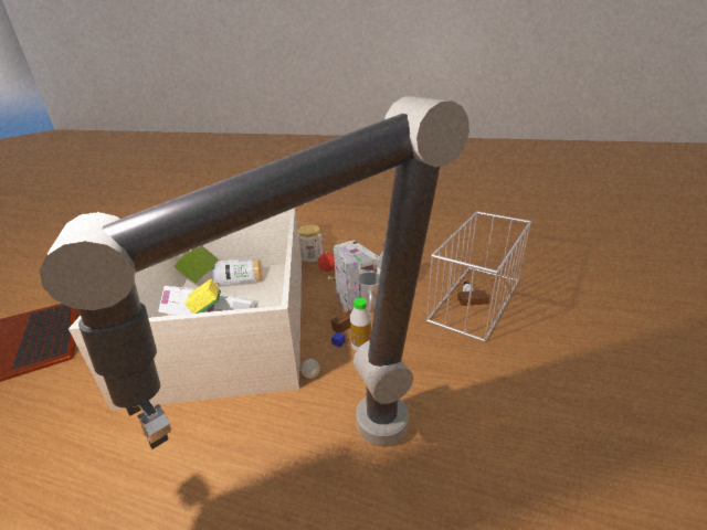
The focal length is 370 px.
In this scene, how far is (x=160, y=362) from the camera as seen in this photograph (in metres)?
0.74

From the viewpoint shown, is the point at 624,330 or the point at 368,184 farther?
the point at 368,184

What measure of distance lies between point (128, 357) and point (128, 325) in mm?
41

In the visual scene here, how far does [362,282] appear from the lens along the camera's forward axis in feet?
3.55

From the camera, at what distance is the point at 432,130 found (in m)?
0.44

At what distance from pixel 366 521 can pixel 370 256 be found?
32.32 inches

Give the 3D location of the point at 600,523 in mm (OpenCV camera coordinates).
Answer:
(380, 398, 566)

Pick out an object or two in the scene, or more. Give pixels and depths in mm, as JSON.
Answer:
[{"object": "laptop", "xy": [35, 340], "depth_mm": 976}, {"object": "sponge", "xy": [203, 297], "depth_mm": 781}, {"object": "jar", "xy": [310, 243], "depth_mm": 1288}]

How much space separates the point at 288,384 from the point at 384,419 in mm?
237

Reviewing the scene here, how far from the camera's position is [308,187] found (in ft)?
1.41

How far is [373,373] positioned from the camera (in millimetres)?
623

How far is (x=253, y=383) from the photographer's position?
0.80 m

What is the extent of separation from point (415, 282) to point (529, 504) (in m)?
0.41

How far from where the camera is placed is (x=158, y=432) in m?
0.45

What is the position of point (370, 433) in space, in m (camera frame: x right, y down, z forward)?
(0.032, 0.312, 0.680)

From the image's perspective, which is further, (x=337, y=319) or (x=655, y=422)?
(x=337, y=319)

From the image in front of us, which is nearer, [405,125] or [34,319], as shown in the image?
[405,125]

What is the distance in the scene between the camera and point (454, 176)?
2.23m
